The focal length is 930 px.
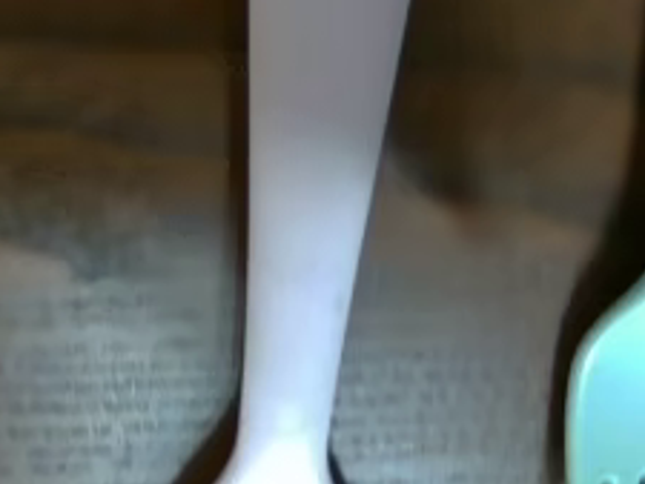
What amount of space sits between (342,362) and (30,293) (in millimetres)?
45

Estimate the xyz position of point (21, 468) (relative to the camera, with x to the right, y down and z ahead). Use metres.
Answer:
(-0.044, 0.033, 0.132)

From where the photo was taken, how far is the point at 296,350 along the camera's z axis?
123mm

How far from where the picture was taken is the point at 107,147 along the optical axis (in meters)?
0.12

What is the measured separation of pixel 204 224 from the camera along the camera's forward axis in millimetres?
125

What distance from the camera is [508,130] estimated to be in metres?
0.13

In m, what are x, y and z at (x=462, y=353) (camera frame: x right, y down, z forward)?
(0.019, 0.016, 0.136)

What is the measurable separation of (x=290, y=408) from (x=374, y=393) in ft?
0.06

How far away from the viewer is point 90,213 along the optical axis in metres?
0.12

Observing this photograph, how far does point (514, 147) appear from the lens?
0.420 feet

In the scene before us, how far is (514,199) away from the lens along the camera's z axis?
130 mm

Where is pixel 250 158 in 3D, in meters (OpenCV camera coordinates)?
(-0.010, -0.011, 0.123)

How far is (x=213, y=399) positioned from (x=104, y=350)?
1.7 centimetres

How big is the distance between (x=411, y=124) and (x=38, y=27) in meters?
0.05

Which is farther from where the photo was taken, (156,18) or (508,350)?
(508,350)

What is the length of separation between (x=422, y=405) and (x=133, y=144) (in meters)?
0.06

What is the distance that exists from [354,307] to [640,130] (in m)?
0.04

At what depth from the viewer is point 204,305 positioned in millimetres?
128

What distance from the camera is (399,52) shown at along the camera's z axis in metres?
0.12
